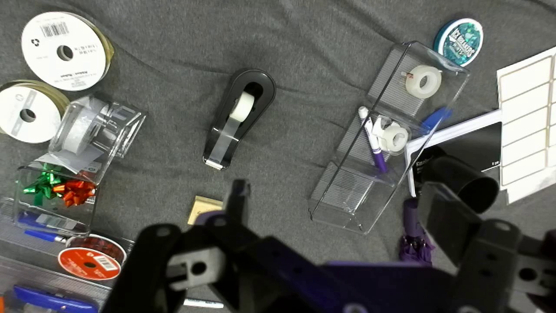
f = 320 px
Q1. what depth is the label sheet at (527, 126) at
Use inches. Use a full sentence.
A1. The estimated depth of the label sheet at (527, 126) from the camera is 25.6in.

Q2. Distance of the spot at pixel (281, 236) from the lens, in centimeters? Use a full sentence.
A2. The camera is separated from the spot at pixel (281, 236) by 66.1cm.

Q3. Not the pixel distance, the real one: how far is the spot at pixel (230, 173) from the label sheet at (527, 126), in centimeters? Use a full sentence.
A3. Measured in 3D, the distance from the spot at pixel (230, 173) to the label sheet at (527, 126) is 60.5cm.

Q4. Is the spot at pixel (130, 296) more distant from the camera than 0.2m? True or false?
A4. False.

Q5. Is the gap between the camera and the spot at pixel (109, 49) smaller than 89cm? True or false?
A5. True.

